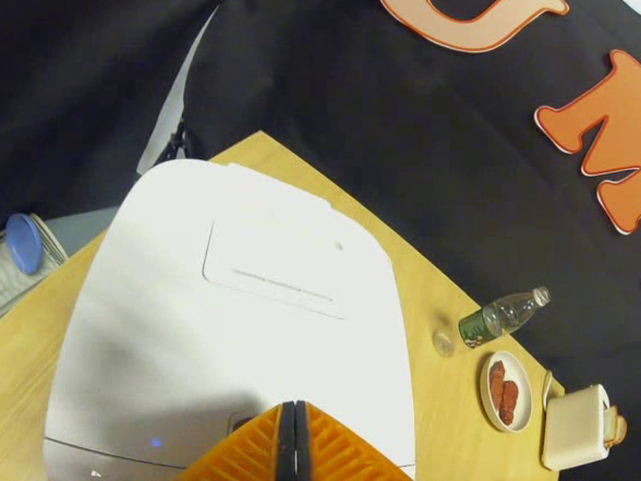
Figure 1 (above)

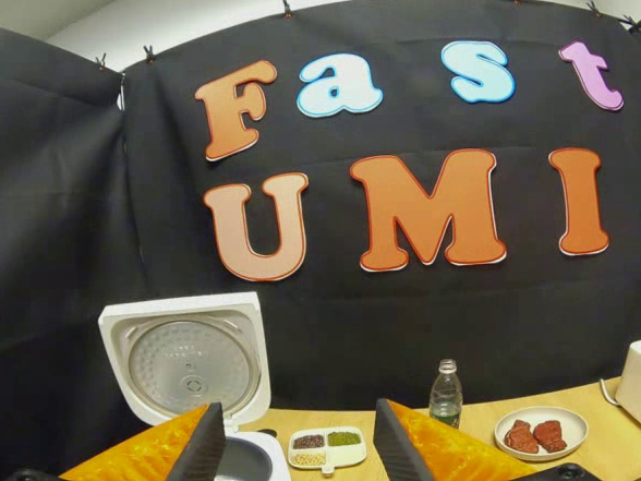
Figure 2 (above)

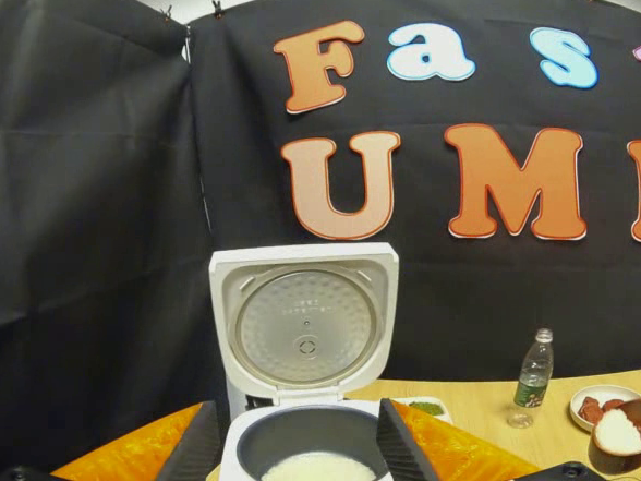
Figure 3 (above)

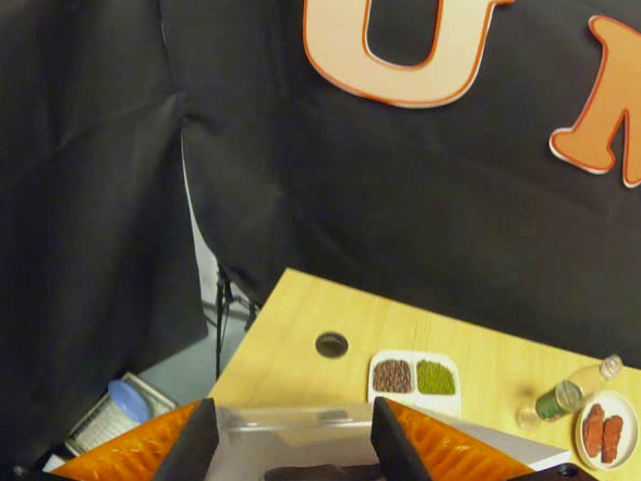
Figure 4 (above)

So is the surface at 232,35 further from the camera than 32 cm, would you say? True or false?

True.

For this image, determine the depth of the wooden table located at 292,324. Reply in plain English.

Estimated at 59.0 cm.

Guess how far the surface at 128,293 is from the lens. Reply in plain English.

71.5 cm from the camera.

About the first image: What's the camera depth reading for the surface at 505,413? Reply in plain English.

It's 54.1 cm away.

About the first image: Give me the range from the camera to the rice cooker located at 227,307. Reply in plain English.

It's roughly 20.2 cm from the lens.

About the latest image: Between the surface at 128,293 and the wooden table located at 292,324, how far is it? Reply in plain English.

It's about 42.1 cm.

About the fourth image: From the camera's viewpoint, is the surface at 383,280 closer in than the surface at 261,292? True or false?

True.

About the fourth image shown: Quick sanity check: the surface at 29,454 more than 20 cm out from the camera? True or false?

True.

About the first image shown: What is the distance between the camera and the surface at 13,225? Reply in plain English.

67.4 cm from the camera.

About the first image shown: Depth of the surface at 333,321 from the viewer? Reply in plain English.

About 24.2 cm.

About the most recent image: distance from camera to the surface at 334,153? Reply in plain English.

Looks like 62.4 cm.

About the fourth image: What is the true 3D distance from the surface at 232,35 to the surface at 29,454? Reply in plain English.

I get 114.0 cm.

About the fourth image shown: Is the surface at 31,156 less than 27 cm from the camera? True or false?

False.

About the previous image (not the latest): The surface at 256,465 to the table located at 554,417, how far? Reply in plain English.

They're about 59.9 cm apart.

